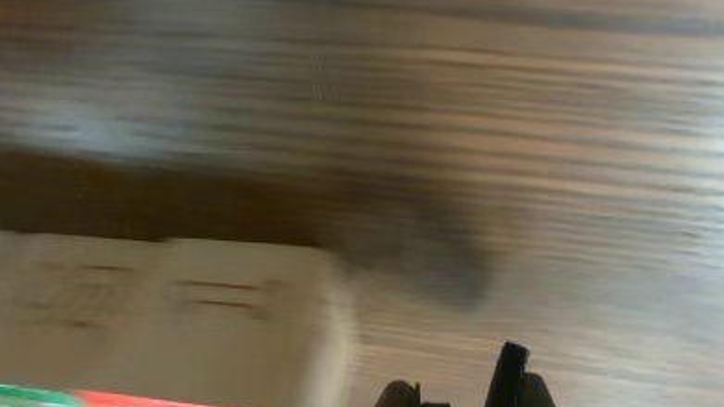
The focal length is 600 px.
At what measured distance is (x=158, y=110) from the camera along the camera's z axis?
3.52 inches

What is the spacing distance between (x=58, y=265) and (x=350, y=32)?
0.07 metres

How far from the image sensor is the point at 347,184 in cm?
9.0

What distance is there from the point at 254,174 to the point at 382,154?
2.1cm

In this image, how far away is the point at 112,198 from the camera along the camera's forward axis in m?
0.10

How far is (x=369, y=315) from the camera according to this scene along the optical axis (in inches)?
4.41

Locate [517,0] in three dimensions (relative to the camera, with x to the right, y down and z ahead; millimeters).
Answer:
(17, -23, 65)

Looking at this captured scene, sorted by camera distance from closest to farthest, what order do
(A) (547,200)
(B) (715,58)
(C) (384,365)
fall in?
1. (B) (715,58)
2. (A) (547,200)
3. (C) (384,365)

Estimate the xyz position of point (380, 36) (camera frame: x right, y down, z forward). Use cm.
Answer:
(0.2, -2.0, 7.2)

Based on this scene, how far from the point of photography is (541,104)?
73 millimetres

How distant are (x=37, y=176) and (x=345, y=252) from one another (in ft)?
0.17

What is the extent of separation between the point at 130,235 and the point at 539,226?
2.81 inches

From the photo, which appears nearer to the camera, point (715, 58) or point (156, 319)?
point (715, 58)

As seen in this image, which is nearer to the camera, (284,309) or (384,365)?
(284,309)

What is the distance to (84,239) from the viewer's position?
0.11 meters

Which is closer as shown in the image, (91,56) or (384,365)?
(91,56)

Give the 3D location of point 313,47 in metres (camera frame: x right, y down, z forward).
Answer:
(-0.006, -0.020, 0.076)

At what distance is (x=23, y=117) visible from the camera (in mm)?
97

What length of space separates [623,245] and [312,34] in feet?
0.17

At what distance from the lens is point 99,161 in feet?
0.33

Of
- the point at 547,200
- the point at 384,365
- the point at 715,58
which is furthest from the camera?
the point at 384,365

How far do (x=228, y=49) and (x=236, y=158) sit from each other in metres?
0.02

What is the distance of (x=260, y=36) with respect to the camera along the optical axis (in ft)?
0.25
